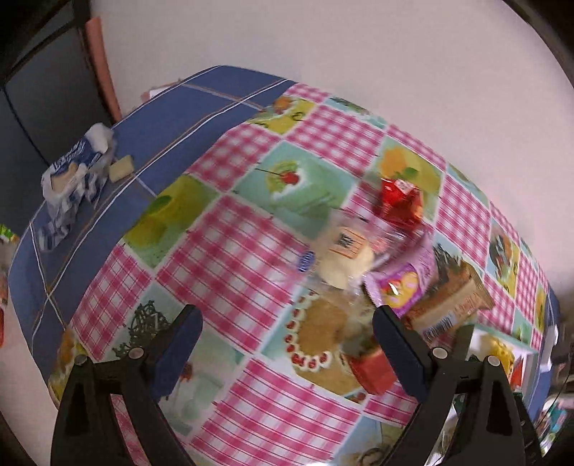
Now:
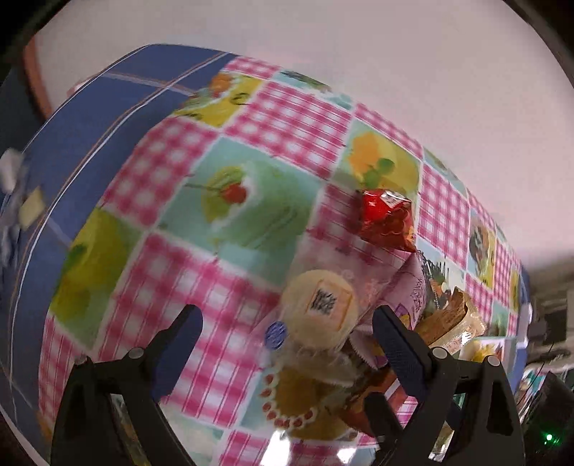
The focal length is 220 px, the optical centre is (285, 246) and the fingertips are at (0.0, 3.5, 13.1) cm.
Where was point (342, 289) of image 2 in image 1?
[359, 236]
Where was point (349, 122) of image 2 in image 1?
[382, 138]
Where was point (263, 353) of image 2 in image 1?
[296, 289]
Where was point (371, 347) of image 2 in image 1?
[382, 291]
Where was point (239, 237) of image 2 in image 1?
[290, 206]
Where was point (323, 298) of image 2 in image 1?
[344, 238]
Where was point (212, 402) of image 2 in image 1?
[243, 325]
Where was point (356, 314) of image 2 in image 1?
[369, 256]
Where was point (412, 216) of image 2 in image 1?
[421, 201]
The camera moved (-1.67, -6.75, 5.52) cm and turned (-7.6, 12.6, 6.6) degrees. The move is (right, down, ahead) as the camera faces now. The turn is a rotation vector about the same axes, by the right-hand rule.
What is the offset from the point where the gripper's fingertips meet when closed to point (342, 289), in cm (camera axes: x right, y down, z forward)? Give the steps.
Same point in image 1: (359, 236)
Lens distortion: small
Corrected for the turn = (359, 236) rotated by (7.6, -12.6, -6.6) degrees = (306, 202)
Parallax in y = 202 - 289 = -87 px
Pixels from centre = 202 - 246 = -44 px
Depth = (focal length * move down - pixels from centre * move ahead) / parallax = (220 * (-6.75) - (-44) * 5.52) / (-87) = (-1485 - (-242.88)) / (-87) = -1242.12 / (-87) = 14.3 cm
Right of the camera = (x - centre x) * depth / focal length = (342 - 285) * 14.3 / 220 = 3.7 cm
Down from the camera = (y - centre y) * depth / focal length = (289 - 246) * 14.3 / 220 = 2.8 cm
From the fingertips = (right, down, depth) - fingertips = (3.7, 2.8, 14.3) - (0.0, 3.5, 13.1) = (3.7, -0.7, 1.2) cm
Between the fingers? maybe
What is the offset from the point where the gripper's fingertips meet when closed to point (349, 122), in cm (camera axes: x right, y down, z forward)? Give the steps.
Same point in image 1: (382, 138)
Lens distortion: too large to triangulate
Depth ≈ 25.1 cm
Right of the camera ≈ 8.5 cm
Down from the camera ≈ -16.5 cm
From the fingertips = (right, down, depth) - fingertips = (8.5, -16.5, 25.1) - (0.0, 3.5, 13.1) = (8.5, -20.0, 12.0) cm
Between the fingers? no
